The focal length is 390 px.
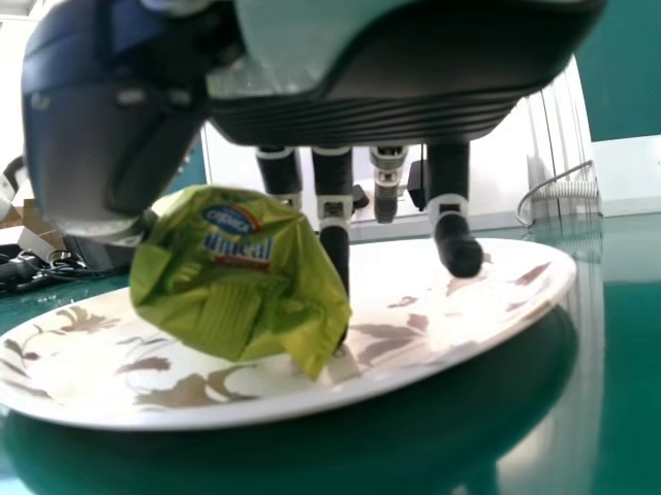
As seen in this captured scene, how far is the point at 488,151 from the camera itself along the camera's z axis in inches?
22.05

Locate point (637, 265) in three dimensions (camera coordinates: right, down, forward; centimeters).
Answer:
(17.3, 1.1, 19.9)

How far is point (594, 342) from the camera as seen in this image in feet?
0.391

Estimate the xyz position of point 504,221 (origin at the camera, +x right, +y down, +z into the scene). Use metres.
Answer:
(0.194, -0.034, 0.474)

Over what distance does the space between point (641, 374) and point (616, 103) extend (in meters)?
0.525

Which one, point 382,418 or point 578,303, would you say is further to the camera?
point 578,303

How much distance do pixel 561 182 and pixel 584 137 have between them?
3.34 inches

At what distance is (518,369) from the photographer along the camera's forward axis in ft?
0.376

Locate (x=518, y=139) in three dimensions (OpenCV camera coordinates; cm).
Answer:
(24.9, -16.2, 53.9)

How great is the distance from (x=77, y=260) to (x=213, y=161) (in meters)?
0.384

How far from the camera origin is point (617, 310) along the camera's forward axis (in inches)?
5.55

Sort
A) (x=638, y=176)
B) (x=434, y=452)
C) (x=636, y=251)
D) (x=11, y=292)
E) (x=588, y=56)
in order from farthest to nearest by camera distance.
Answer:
(x=11, y=292) → (x=588, y=56) → (x=638, y=176) → (x=636, y=251) → (x=434, y=452)

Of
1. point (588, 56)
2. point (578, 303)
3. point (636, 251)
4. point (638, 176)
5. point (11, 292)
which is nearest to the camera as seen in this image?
point (578, 303)

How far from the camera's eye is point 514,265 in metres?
0.191

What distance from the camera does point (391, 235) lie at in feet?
1.825

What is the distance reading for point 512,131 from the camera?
54.2cm

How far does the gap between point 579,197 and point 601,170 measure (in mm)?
55

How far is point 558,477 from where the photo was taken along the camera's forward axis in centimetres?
6.3

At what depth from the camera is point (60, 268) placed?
629 millimetres

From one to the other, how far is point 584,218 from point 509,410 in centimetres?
44.7

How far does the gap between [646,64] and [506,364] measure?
559 millimetres

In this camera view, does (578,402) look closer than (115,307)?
Yes

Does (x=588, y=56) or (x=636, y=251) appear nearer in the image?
(x=636, y=251)
